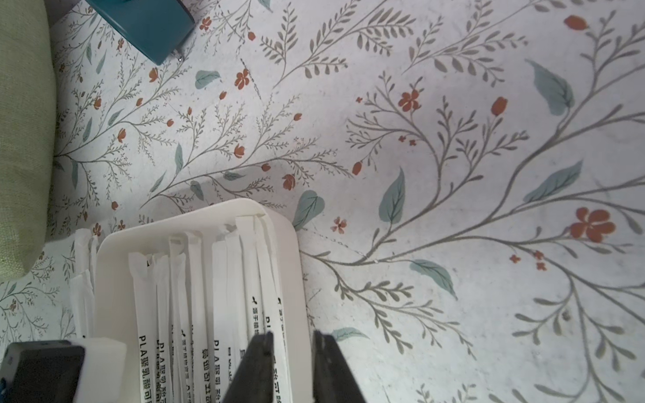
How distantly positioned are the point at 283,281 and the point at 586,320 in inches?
5.87

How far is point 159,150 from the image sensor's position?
0.932 feet

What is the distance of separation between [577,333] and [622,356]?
1.6cm

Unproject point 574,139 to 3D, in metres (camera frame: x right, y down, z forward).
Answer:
(0.125, -0.030, 0.162)

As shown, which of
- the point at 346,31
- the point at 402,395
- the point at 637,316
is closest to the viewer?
the point at 637,316

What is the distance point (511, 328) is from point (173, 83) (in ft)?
1.070

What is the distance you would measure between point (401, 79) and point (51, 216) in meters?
0.451

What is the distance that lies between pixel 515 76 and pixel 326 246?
0.144 metres

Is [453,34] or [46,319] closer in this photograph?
[453,34]

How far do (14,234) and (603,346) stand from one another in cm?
42.7

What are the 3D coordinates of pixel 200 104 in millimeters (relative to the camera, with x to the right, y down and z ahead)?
(-118, -87, 267)

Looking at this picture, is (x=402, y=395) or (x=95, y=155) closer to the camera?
(x=402, y=395)

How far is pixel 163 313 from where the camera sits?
0.246 m

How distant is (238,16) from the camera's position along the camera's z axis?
258 mm

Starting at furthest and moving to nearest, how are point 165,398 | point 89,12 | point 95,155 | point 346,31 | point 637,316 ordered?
1. point 89,12
2. point 95,155
3. point 165,398
4. point 346,31
5. point 637,316

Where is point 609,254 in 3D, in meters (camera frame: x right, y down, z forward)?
(0.131, 0.022, 0.154)

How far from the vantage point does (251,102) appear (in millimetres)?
243

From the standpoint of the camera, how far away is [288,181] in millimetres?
222

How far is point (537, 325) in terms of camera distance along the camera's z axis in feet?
0.529

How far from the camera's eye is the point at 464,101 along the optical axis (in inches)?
7.16

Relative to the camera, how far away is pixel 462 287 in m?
0.175

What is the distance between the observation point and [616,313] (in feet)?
0.497

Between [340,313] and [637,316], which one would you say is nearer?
[637,316]
